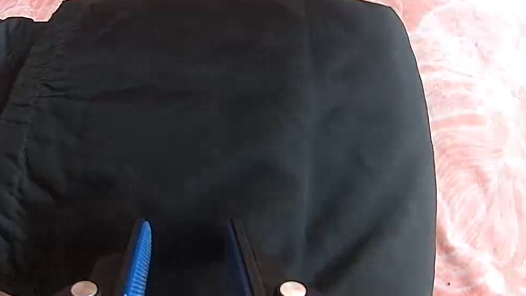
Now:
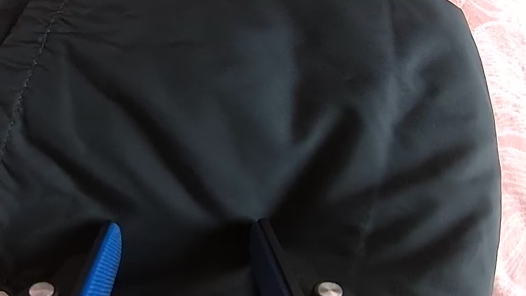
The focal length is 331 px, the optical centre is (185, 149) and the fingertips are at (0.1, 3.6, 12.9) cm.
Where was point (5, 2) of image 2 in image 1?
[2, 66]
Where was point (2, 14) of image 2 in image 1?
[1, 77]
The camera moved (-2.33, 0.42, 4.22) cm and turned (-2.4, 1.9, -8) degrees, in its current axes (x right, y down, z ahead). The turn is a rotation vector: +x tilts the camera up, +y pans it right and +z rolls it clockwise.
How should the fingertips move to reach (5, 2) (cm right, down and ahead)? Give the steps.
Same point in image 1: (2, 66)
Lens distortion: too large to triangulate
Depth: about 19.5 cm
Right of the camera: about -13.0 cm
Down from the camera: about -10.5 cm
From the fingertips = (right, down, depth) - fingertips = (-13.0, -10.5, 19.5) - (0.1, 3.6, 12.9) = (-13.1, -14.1, 6.6) cm
Would the fingertips close on that exact spot? no
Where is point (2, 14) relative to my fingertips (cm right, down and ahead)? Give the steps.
Same point in image 1: (1, 77)
Lens distortion: too large to triangulate
Depth: about 19.0 cm
Right of the camera: about -12.7 cm
Down from the camera: about -9.3 cm
From the fingertips = (right, down, depth) - fingertips = (-12.7, -9.3, 19.0) - (0.1, 3.6, 12.9) = (-12.8, -12.9, 6.1) cm
Would the fingertips close on that exact spot? no
